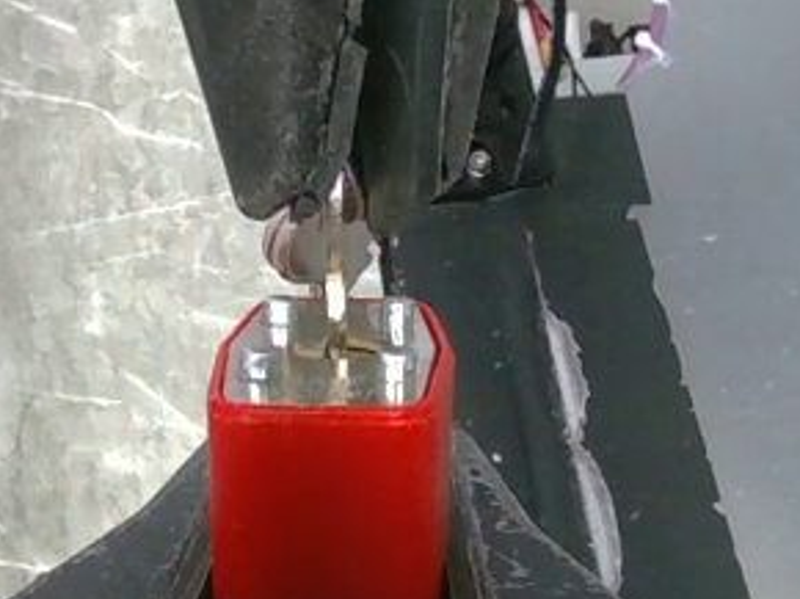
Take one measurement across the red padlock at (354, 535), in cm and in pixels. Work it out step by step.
True size ≈ 1.7 cm
Edge pixels: (215, 531), (446, 538)
Size in pixels = sqrt((446 - 215)^2 + (538 - 531)^2) = 231 px
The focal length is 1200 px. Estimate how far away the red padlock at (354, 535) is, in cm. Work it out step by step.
Distance from the camera = focal length * true size / size in pixels = 1200 * 1.7 / 231 = 8.8 cm
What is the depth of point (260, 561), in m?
0.086
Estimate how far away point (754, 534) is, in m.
0.477
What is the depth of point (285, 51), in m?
0.087
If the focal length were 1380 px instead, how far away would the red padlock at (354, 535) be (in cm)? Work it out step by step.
Distance from the camera = focal length * true size / size in pixels = 1380 * 1.7 / 231 = 10.2 cm
